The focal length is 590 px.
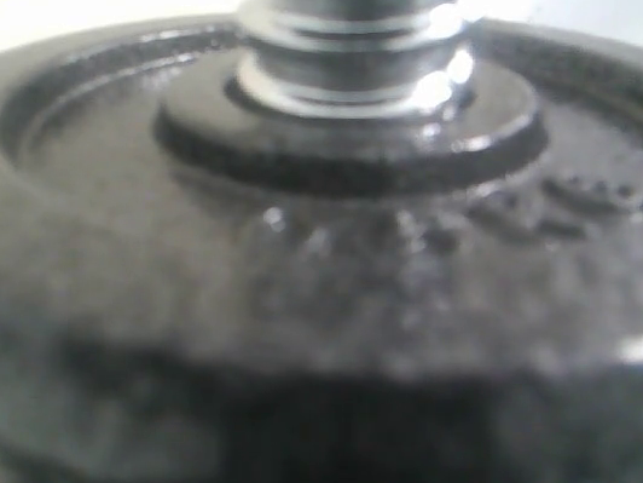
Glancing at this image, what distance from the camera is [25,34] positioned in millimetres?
163

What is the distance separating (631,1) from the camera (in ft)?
0.640

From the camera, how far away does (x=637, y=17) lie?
19.7 centimetres

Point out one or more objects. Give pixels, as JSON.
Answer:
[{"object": "threaded chrome bar", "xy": [354, 12]}]

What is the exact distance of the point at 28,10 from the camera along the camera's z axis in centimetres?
16.1
